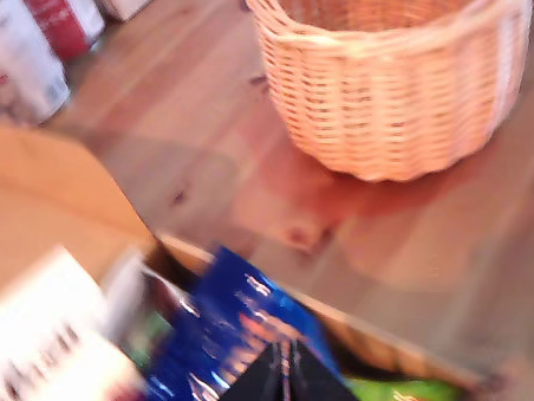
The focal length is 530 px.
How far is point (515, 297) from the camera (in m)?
0.323
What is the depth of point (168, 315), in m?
0.299
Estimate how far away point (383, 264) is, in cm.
35.9
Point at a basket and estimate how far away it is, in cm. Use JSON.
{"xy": [394, 51], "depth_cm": 29.5}
